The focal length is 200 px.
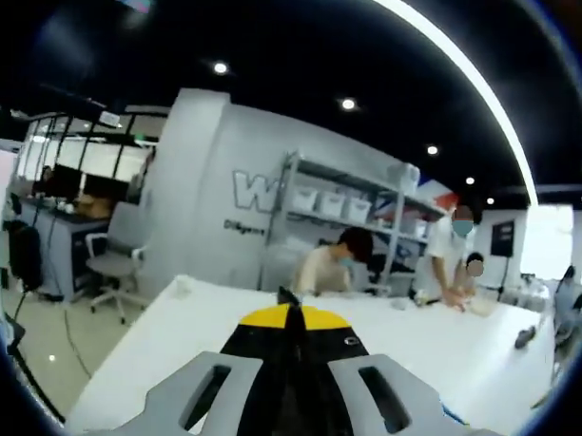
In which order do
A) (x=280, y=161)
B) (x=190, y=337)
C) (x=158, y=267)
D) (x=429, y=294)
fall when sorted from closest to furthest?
(x=190, y=337) → (x=429, y=294) → (x=158, y=267) → (x=280, y=161)

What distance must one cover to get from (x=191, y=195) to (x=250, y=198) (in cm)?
77.2

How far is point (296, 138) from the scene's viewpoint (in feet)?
9.09

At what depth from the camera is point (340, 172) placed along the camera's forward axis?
234.2 centimetres

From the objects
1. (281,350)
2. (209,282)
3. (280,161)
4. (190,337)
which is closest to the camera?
(281,350)

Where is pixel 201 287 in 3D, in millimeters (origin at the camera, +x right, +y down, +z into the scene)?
(-385, 297, 772)

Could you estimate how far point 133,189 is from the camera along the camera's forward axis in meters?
1.75

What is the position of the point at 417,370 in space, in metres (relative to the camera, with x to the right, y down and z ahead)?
(0.364, 0.443, 0.371)

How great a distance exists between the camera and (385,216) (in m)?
2.94

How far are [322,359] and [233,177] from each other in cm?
263.1

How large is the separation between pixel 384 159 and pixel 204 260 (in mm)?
3315

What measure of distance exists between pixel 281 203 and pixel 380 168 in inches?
75.09

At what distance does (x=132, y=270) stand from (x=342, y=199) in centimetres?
231.4

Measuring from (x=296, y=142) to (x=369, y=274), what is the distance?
2050 mm

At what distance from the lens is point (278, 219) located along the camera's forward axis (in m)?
2.60

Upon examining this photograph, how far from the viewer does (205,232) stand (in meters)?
2.39

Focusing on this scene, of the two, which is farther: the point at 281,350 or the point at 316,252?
the point at 316,252

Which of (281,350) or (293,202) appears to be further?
(293,202)

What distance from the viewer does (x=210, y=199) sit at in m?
2.42

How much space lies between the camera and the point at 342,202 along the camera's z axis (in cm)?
231.1

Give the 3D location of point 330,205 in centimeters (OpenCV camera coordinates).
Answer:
(44.5, -14.0, 225.7)

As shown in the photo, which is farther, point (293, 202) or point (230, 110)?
point (230, 110)

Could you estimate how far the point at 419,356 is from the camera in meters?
0.45
